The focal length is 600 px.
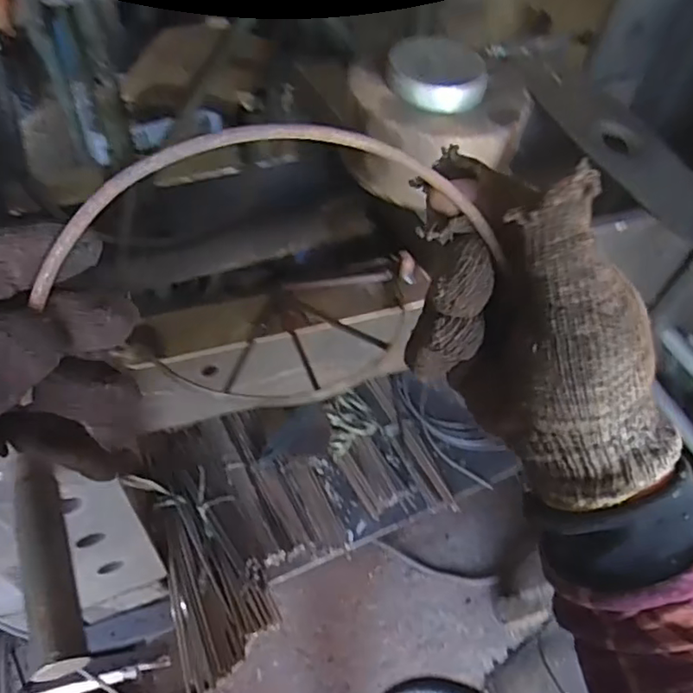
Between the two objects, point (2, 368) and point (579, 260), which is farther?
point (579, 260)

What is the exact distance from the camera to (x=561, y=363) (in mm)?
236

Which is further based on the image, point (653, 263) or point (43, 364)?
point (653, 263)

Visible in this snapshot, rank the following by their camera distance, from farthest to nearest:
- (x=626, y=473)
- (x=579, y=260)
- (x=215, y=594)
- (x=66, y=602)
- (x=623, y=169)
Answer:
1. (x=215, y=594)
2. (x=623, y=169)
3. (x=66, y=602)
4. (x=626, y=473)
5. (x=579, y=260)

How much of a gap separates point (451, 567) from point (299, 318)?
0.995 metres

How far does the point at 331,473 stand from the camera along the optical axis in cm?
104.9

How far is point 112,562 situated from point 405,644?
2.590 ft

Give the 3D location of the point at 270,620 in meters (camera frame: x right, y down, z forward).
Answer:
(-0.113, 0.407, 0.886)

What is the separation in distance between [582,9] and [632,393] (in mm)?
1183

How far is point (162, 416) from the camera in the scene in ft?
2.009

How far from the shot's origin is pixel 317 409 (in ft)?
3.586

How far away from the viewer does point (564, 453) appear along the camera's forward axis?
26.2 centimetres

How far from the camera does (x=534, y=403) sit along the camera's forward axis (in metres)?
0.253

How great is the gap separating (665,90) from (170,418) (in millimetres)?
753

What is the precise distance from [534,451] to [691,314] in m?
0.682

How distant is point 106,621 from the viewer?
0.986m

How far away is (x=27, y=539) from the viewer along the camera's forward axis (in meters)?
0.426

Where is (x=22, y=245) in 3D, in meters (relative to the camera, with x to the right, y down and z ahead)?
(-0.113, -0.035, 0.209)

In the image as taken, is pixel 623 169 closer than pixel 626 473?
No

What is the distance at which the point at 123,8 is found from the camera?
223.7 centimetres

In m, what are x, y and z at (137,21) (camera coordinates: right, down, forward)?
(-0.798, -1.244, 2.286)

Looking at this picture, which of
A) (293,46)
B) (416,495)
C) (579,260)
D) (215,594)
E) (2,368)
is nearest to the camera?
(2,368)

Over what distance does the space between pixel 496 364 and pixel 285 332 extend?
257 millimetres
